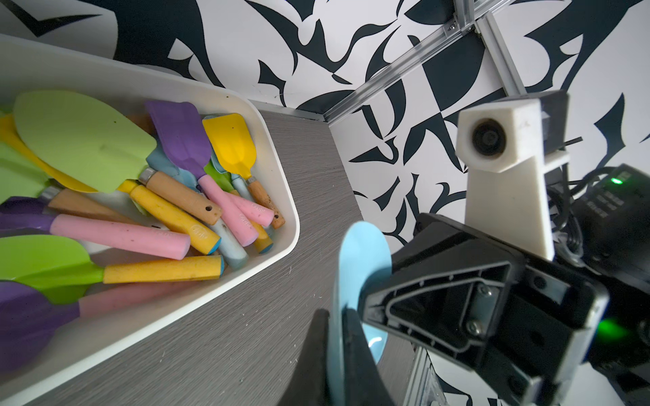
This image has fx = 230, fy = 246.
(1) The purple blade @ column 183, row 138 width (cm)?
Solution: 6.1 centimeters
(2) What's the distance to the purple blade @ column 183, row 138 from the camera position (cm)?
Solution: 29.0 centimeters
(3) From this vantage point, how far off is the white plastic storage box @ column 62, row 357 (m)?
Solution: 0.165 meters
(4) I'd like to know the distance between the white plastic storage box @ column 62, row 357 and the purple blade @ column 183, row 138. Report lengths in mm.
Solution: 218 millimeters
